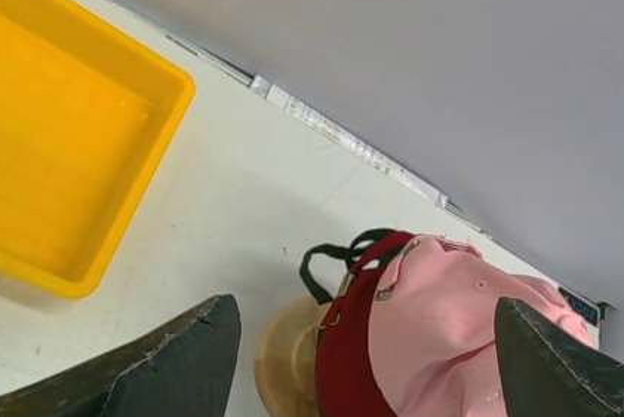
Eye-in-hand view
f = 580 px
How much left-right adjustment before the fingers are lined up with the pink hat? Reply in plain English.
Probably 3.3 centimetres right.
